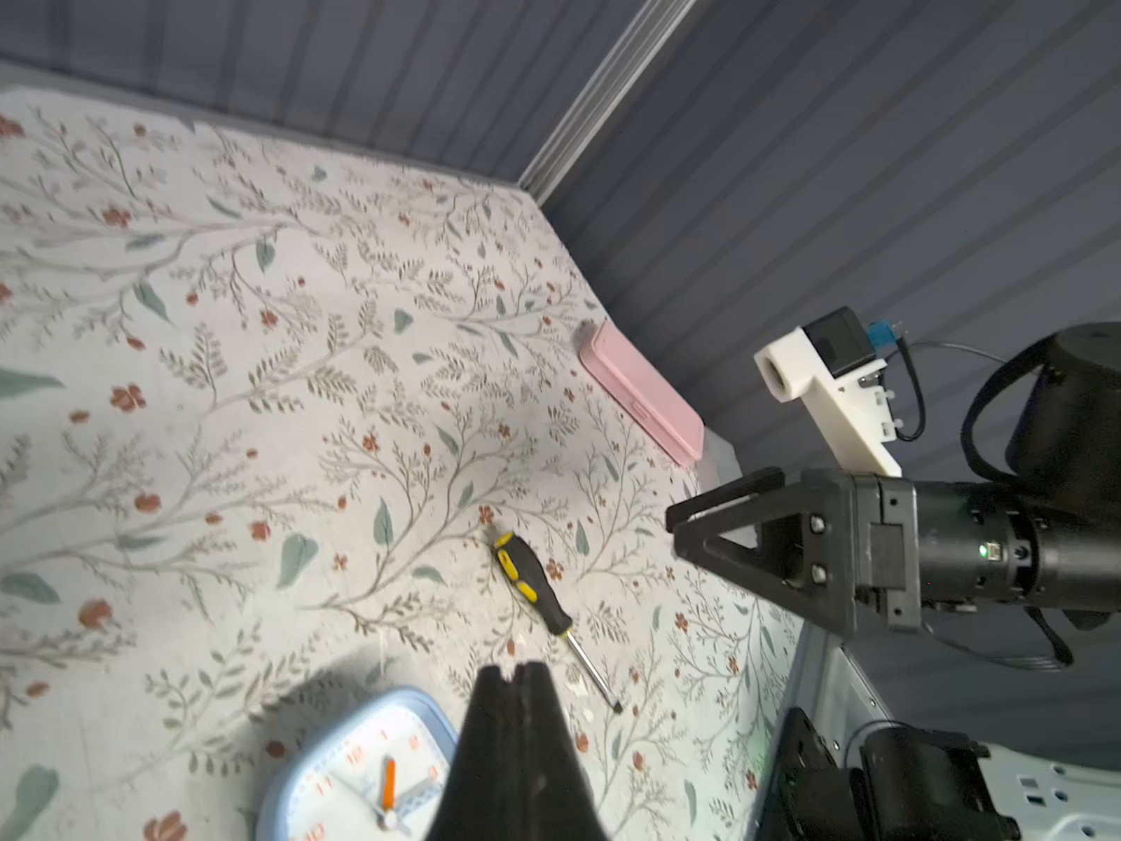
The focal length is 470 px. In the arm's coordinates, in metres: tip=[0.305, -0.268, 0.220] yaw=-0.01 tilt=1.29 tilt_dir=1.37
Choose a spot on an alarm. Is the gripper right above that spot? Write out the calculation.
Alarm: pixel (344, 772)
Where the gripper would land: (293, 798)
Gap right in the image ≈ 0.021 m
Gap up in the image ≈ 0.011 m
Image right, in the arm's axes = (cos(yaw), sin(yaw)) = (cos(-0.01), sin(-0.01)) = (1.000, -0.010)
Image up, in the arm's axes = (-sin(yaw), cos(yaw)) = (0.010, 1.000)
Move = gap right × image right + gap up × image up = 0.021 × (1.000, -0.010) + 0.011 × (0.010, 1.000) = (0.021, 0.011) m
Goal = tip + move = (0.305, -0.268) + (0.021, 0.011) = (0.326, -0.257) m
Distance to move = √(0.021² + 0.011²) = 0.024 m
Lined up (within 0.02 m)? 0.024 ≥ 0.02, so no
